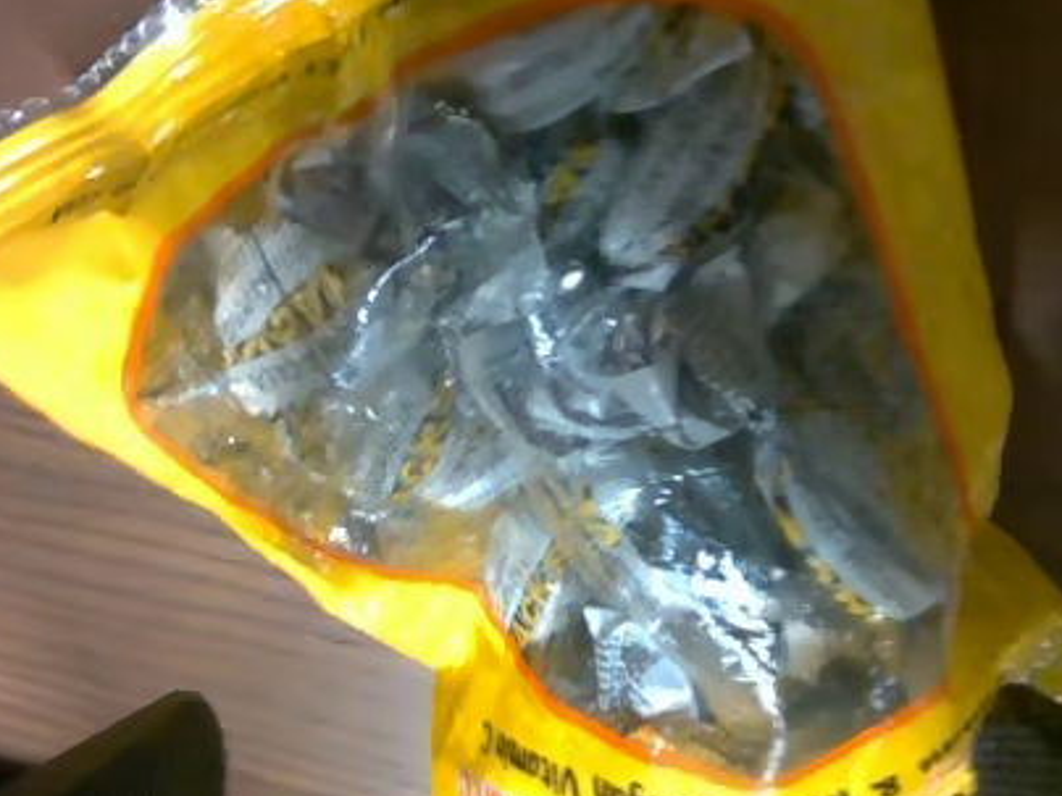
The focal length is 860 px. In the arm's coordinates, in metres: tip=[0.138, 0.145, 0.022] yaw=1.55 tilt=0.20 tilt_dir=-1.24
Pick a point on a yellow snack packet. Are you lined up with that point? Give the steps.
Yellow snack packet: at (469, 258)
Going straight down, the gripper lands at: (589, 753)
Offset right in the picture ≈ -0.013 m
Offset up in the picture ≈ 0.053 m
Picture right, in the arm's axes = (cos(yaw), sin(yaw)) = (cos(1.55), sin(1.55)) = (0.021, 1.000)
Picture up, in the arm's axes = (-sin(yaw), cos(yaw)) = (-1.000, 0.021)
Move = offset right × picture right + offset up × picture up = -0.013 × (0.021, 1.000) + 0.053 × (-1.000, 0.021) = (-0.053, -0.012) m
New position = tip + move = (0.138, 0.145) + (-0.053, -0.012) = (0.085, 0.133) m
Distance to move = √((-0.053)² + (-0.012)²) = 0.054 m
Lined up (within 0.02 m)? 0.054 ≥ 0.02, so no
